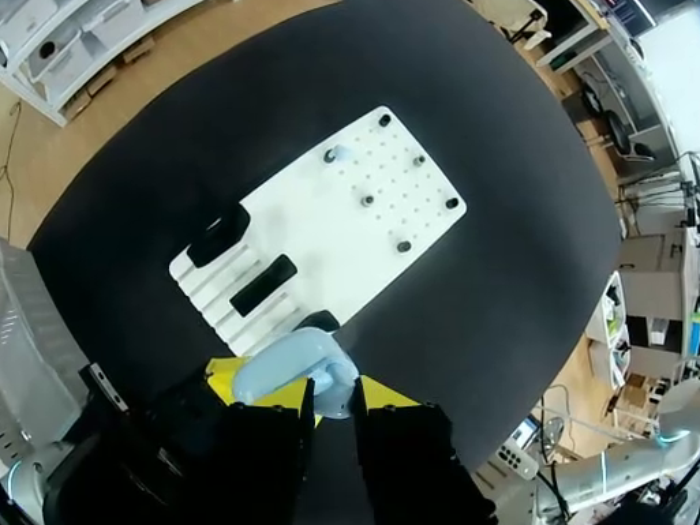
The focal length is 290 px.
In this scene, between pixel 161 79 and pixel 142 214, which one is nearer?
pixel 142 214

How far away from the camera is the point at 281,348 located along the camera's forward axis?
3.97 inches

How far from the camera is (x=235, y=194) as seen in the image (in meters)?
0.272

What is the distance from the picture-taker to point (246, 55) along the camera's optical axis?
276 mm

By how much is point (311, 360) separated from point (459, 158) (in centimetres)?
32.0

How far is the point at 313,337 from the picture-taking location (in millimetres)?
103

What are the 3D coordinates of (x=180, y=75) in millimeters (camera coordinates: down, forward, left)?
(-861, 935, 756)

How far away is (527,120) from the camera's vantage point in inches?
14.40

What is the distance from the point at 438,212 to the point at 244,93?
0.857ft

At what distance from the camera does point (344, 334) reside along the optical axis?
287mm

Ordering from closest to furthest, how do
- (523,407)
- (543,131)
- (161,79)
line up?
(523,407) → (543,131) → (161,79)

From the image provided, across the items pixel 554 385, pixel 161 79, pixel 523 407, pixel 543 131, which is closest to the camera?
pixel 523 407

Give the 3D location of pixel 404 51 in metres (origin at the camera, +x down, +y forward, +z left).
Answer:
(-0.300, 0.322, -0.077)

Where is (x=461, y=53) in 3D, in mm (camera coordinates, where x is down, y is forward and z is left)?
(-335, 345, -178)

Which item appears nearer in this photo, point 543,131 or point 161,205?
point 161,205

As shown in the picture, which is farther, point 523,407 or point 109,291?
point 523,407

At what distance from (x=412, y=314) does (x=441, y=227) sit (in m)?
0.101

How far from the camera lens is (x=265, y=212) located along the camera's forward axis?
0.270 meters

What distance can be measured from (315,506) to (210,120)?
1.580 ft

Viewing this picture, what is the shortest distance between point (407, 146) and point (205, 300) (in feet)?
0.885

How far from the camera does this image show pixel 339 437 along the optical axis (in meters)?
0.279

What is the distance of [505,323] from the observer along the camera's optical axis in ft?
1.098

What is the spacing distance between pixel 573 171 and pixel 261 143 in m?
0.511
